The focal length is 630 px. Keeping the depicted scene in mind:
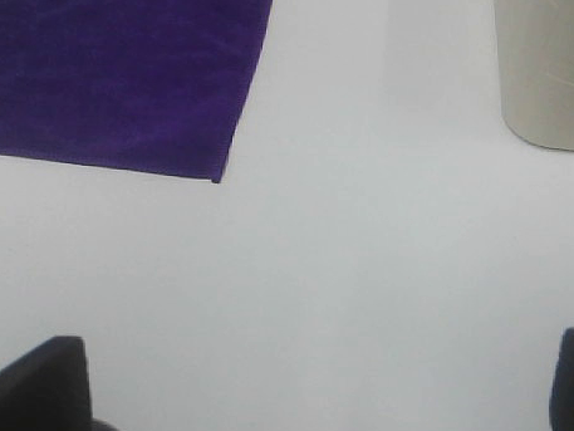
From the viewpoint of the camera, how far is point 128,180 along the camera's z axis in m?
0.413

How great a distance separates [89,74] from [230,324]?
0.220 metres

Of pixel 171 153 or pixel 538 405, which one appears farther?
pixel 171 153

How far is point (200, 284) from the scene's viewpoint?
370 millimetres

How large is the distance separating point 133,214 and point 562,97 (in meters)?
0.276

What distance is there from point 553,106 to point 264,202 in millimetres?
194

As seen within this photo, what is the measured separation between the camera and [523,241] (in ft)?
1.275

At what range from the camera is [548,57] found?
1.211ft

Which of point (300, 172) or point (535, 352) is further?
point (300, 172)

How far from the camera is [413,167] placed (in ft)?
1.379

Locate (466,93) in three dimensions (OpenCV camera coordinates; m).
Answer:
(0.133, -0.090, 0.459)

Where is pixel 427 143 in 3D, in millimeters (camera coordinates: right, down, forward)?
(98, -50, 432)

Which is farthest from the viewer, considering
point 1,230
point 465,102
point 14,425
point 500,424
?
point 465,102

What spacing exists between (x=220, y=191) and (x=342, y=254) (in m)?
0.090

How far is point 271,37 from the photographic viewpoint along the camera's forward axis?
1.605ft

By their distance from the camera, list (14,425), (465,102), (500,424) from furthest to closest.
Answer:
(465,102)
(500,424)
(14,425)

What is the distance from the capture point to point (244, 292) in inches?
14.50

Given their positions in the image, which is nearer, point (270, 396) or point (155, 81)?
point (270, 396)

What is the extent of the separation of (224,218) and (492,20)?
28.0 centimetres

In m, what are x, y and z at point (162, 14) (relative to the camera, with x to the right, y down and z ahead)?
(-0.095, -0.155, 0.492)

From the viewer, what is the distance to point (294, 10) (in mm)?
507

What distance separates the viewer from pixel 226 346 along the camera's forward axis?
1.148ft

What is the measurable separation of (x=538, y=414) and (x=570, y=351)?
0.248 meters
